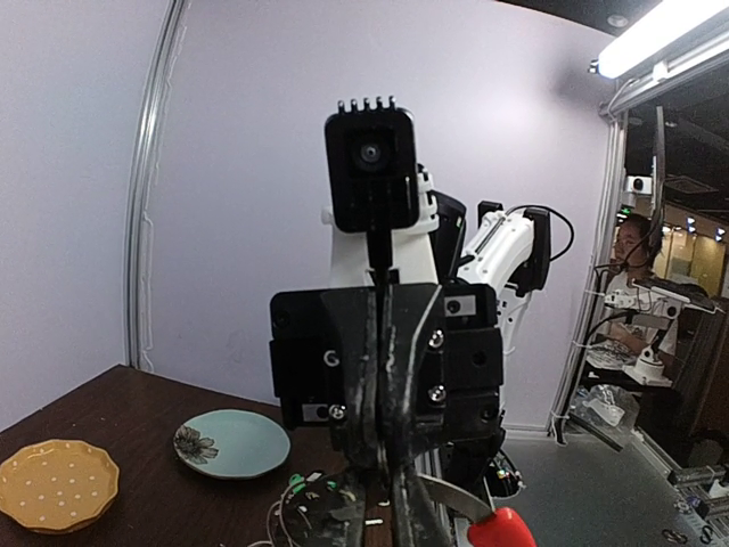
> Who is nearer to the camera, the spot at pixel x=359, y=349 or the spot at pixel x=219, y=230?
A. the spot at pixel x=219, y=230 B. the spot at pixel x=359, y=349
B
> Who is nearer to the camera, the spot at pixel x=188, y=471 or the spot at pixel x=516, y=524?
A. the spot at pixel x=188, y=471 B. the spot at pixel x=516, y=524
B
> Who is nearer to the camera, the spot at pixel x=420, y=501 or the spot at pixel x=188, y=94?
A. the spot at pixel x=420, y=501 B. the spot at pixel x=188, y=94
A
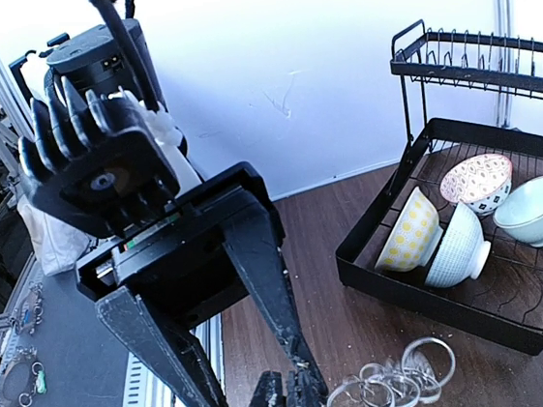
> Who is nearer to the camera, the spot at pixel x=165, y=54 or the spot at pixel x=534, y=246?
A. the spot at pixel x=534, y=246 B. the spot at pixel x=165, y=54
A
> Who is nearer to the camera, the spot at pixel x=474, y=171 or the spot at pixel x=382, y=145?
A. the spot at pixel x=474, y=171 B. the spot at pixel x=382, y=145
A
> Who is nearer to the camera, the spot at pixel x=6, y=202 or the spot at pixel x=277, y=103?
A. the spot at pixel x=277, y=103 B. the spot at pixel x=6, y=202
A
